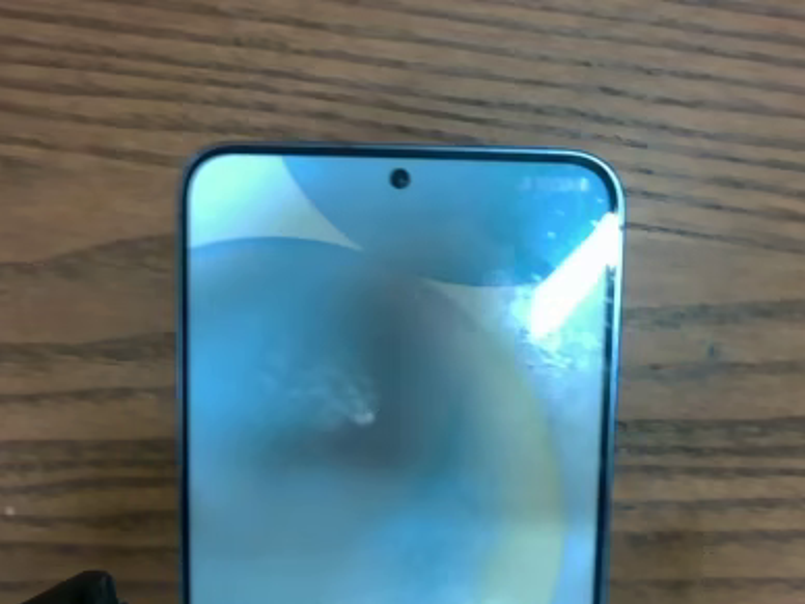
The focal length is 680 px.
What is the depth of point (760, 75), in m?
0.122
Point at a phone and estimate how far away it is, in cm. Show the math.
Pixel: (397, 457)
Edge pixels: (183, 446), (613, 446)
Apparent span = 613 - 183 = 430 px
Real span ≈ 7.4 cm
Depth = focal length · real span / apparent span = 680 · 7.4 / 430 = 11.7 cm
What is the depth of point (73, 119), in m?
0.120
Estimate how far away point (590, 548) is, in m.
0.118
